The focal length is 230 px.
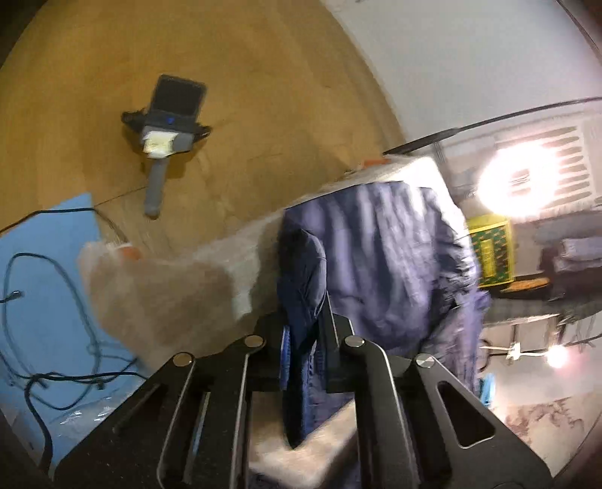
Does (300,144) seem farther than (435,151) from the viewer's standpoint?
No

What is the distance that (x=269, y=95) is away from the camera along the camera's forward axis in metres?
0.553

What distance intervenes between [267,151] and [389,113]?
1067 millimetres

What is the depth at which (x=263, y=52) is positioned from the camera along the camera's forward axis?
56.7 cm

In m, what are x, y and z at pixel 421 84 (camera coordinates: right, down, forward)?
(0.756, -0.986, 1.092)

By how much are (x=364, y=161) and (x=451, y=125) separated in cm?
85.9

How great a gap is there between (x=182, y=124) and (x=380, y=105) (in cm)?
122.8

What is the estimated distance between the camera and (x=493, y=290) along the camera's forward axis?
2.946 feet

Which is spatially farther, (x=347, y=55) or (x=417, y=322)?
(x=347, y=55)

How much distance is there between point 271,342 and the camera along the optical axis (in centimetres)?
8.3

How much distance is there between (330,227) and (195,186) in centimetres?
31.6

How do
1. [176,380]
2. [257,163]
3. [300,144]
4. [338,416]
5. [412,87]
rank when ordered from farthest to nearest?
[412,87], [300,144], [257,163], [338,416], [176,380]

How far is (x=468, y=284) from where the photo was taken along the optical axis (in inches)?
11.18

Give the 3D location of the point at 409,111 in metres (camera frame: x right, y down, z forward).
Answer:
(0.693, -0.832, 1.230)

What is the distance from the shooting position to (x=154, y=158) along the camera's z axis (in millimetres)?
261

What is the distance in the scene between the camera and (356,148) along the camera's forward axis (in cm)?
80.8

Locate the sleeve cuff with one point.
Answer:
(301,271)

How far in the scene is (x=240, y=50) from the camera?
506 mm
